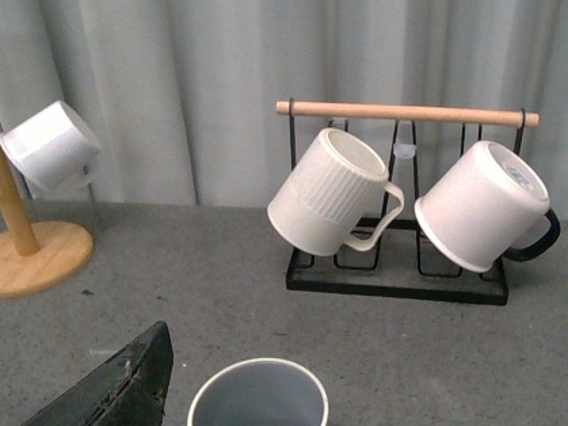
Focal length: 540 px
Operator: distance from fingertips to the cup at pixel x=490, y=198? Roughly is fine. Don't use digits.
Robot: Three hundred seventy-four millimetres.
